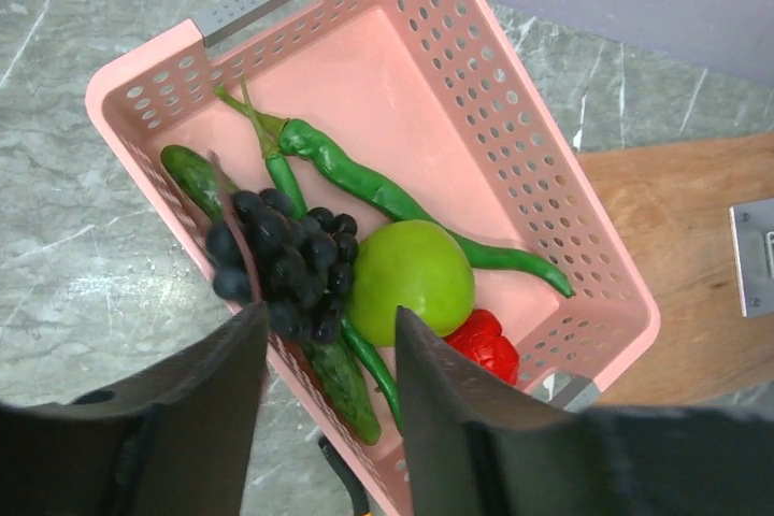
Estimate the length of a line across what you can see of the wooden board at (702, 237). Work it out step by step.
Physical size ≈ 21.8 cm
Endpoints: (693, 142), (717, 395)
Size in pixels = √((717 − 693)² + (395 − 142)²) = 254 px
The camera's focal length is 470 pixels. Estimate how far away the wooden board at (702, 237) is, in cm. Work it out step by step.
Depth = focal length × physical size / size in pixels = 470 × 21.8 / 254 = 40.3 cm
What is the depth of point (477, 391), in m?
0.08
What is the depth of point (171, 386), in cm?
8.1
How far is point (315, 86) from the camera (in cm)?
31.5
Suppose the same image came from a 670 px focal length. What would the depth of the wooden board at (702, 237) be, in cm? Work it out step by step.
Depth = focal length × physical size / size in pixels = 670 × 21.8 / 254 = 57.5 cm
